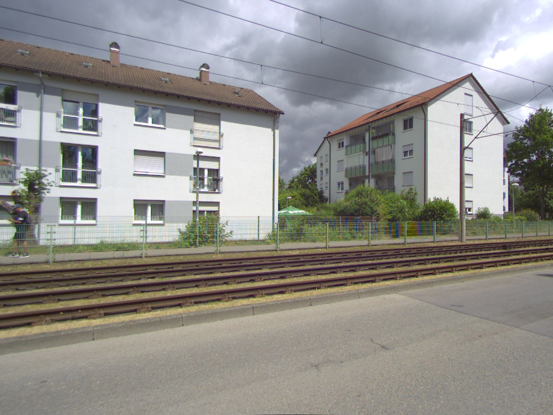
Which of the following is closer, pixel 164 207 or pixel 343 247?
pixel 343 247

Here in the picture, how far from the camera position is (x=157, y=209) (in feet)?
69.0

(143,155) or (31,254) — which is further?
(143,155)

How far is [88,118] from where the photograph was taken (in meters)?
23.7

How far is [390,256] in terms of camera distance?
40.8 feet

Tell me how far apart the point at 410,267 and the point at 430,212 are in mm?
17616

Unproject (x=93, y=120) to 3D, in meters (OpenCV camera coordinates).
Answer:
(-10.16, -4.65, 19.56)

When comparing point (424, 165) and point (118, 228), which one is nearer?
point (118, 228)

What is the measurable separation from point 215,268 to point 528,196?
2178 inches

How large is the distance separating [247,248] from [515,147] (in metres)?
44.6

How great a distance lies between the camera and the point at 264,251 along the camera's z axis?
13.2m

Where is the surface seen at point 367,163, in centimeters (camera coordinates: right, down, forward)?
(1069, -494, 3948)

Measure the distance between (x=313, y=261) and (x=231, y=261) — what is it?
2.76m

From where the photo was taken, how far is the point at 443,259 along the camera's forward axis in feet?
37.1

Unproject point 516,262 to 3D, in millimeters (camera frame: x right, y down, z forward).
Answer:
(7309, 1606, 9979)

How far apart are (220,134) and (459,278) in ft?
58.5

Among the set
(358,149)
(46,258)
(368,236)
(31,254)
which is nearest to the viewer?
(46,258)

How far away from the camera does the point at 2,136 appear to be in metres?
17.6

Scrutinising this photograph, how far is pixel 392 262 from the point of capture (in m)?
10.6

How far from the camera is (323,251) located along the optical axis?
13259 millimetres

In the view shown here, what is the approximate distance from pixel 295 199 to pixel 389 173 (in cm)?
1297

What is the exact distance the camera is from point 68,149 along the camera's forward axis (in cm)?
1907

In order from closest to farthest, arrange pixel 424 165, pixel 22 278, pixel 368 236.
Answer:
1. pixel 22 278
2. pixel 368 236
3. pixel 424 165
